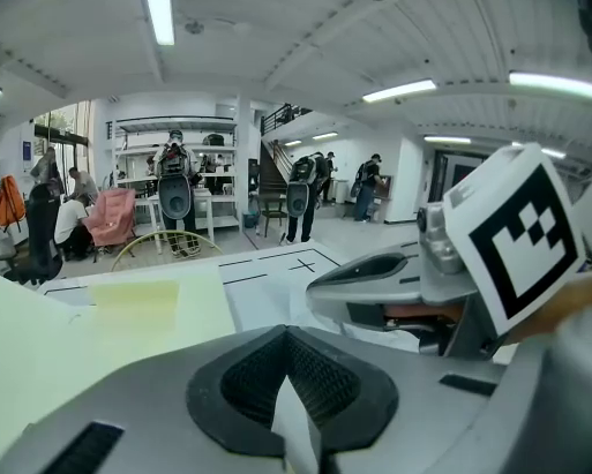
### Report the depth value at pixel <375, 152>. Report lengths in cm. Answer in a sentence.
The depth of pixel <375, 152> is 446.1cm.

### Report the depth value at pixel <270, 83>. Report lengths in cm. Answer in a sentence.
The depth of pixel <270, 83> is 256.7cm.

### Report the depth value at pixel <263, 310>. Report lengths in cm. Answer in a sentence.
The depth of pixel <263, 310> is 26.5cm.

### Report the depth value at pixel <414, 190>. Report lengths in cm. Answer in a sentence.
The depth of pixel <414, 190> is 479.9cm.

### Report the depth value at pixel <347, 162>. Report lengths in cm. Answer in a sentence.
The depth of pixel <347, 162> is 519.5cm.

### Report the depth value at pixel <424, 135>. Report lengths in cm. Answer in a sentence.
The depth of pixel <424, 135> is 414.9cm.

